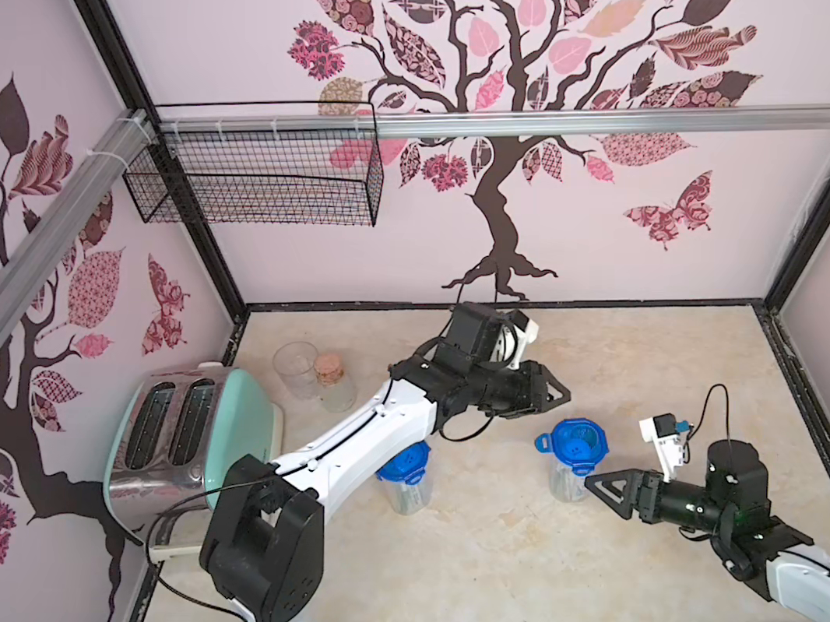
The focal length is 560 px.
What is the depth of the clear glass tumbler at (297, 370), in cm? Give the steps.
Edge pixels: (297, 340), (297, 400)
Actual span ≈ 11.7 cm
Span in the image = 400 - 340 = 60 px
Distance from the camera = focal length * actual span / span in the image = 560 * 11.7 / 60 = 109.2 cm
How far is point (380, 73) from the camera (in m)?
0.90
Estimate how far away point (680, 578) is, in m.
0.86
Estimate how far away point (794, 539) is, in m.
0.63
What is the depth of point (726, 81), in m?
0.92
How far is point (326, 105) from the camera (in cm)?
93.8
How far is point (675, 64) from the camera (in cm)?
89.8
